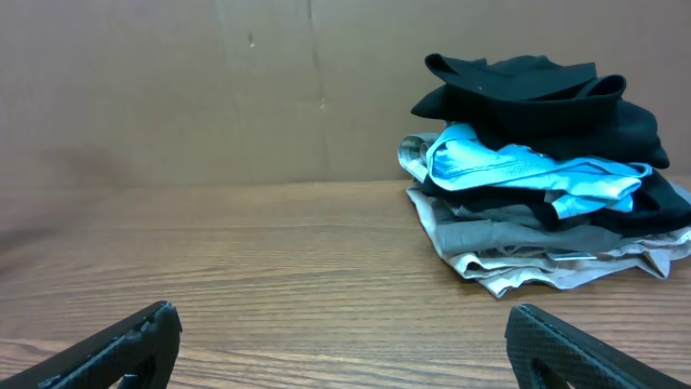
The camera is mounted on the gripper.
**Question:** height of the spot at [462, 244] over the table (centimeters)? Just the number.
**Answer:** 5.1

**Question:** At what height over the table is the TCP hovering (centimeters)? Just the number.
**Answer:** 18.5

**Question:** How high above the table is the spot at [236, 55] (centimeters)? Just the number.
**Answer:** 22.9

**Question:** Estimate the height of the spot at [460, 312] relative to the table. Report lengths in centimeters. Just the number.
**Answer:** 0.0

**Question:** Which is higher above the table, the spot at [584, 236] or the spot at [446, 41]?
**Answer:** spot at [446, 41]

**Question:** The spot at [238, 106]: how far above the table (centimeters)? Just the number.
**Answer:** 14.6

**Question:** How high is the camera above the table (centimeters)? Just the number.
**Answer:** 25.7

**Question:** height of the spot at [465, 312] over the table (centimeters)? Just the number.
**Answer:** 0.0

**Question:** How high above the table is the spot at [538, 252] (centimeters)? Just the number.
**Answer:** 3.6

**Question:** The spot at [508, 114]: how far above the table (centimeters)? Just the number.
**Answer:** 17.4

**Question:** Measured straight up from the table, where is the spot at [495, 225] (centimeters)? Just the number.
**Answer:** 6.8

